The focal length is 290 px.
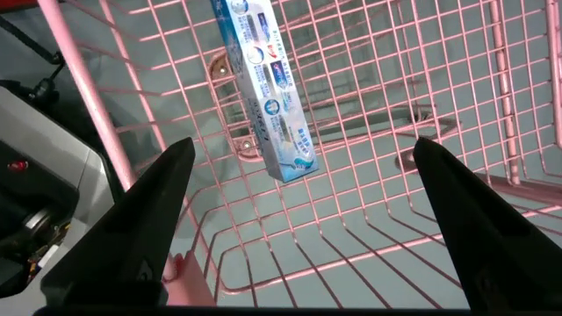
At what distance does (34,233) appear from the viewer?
26.56 inches

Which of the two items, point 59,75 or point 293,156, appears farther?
point 59,75

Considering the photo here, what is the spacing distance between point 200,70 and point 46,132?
0.39 m

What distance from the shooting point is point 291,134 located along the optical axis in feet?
0.74

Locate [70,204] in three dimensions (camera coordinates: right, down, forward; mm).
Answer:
(-447, 96, 628)

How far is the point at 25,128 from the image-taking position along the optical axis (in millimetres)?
591

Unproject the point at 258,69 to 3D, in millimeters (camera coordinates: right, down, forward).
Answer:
(-13, -67, 213)

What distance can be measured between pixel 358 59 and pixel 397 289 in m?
0.79

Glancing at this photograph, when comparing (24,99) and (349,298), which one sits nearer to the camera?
(24,99)

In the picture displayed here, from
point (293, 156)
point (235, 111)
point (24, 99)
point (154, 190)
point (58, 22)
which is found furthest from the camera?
point (235, 111)

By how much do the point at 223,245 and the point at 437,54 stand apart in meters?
0.86

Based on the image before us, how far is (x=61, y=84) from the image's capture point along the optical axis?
79.6cm

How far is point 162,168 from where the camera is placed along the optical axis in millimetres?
107

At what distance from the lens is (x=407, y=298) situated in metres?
1.02

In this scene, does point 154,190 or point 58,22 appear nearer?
point 154,190

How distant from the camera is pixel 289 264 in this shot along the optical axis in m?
0.94

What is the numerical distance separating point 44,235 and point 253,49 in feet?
2.58

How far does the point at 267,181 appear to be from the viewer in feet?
2.88

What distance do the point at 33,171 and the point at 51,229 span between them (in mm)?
171

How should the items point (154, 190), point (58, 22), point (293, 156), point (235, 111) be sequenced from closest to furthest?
point (154, 190), point (58, 22), point (293, 156), point (235, 111)

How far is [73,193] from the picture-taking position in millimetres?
624

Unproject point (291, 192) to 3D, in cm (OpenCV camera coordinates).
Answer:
(4.8, 10.3, 89.7)

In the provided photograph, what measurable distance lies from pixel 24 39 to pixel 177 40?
1.173 ft
